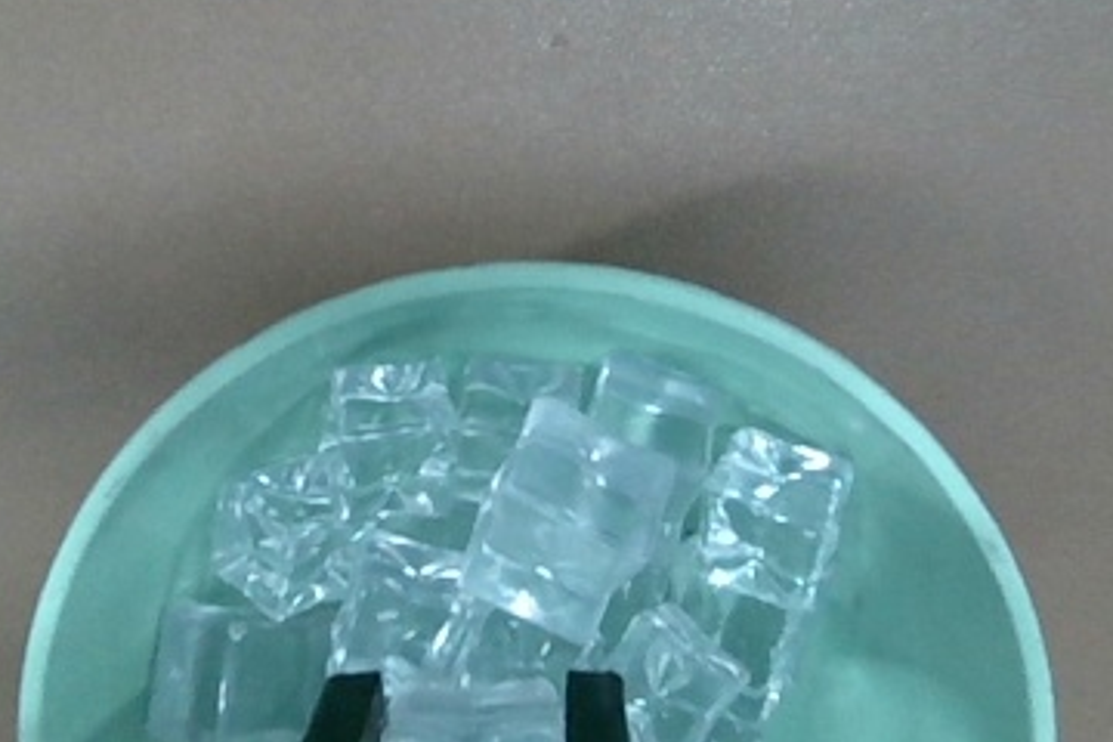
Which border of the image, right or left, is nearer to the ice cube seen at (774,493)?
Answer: right
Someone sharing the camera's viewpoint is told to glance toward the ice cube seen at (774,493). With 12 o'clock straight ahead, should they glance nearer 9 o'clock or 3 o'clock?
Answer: 3 o'clock
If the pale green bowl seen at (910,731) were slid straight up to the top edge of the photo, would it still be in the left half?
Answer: no
